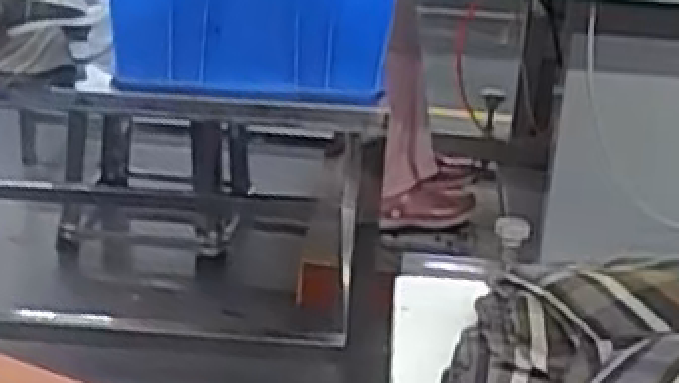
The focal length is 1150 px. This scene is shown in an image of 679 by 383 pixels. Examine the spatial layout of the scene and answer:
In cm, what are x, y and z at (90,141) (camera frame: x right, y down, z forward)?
(-57.3, -11.4, 260.7)

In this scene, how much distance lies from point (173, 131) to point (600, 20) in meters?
1.144

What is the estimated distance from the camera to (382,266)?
2.278 m

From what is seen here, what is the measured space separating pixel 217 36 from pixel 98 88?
162mm

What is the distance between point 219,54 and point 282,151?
47.00 inches

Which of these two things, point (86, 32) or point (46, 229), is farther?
point (46, 229)

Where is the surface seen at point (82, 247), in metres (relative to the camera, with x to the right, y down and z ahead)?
(-0.554, 0.120, 2.449)

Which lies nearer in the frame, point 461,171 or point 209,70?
point 209,70

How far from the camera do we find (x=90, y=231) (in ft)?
7.911

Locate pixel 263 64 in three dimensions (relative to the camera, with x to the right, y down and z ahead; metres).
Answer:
(-0.096, -0.160, 1.438)

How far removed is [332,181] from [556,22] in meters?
0.819

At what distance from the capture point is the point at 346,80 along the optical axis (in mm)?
1416

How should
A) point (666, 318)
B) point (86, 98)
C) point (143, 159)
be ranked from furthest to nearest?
point (143, 159), point (86, 98), point (666, 318)

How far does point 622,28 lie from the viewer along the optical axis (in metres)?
1.891

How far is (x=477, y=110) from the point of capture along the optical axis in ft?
9.738

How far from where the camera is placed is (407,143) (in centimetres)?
217.6

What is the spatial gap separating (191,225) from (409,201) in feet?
1.432

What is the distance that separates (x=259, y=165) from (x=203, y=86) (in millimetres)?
1284

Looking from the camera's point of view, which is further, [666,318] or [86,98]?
[86,98]

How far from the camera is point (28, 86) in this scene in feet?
4.617

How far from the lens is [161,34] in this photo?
4.664 feet

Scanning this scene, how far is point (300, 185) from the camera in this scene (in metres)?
2.706

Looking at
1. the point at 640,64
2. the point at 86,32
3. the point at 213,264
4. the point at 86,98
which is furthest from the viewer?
the point at 213,264
